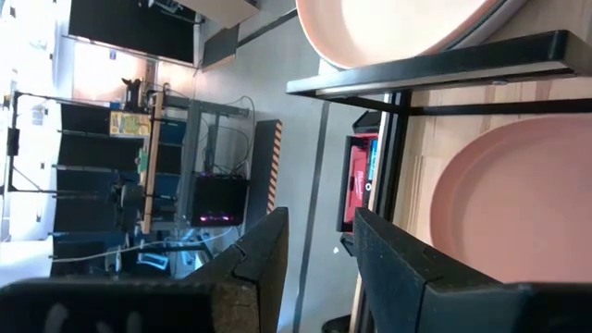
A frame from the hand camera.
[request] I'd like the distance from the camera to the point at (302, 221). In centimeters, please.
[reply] 210 cm
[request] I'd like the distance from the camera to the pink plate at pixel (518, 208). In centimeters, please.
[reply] 27 cm
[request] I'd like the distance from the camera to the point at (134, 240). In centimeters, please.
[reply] 323 cm
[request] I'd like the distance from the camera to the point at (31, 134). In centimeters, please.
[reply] 347 cm
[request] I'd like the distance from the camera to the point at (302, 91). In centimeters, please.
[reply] 27 cm
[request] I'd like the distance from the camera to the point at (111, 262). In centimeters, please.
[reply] 308 cm
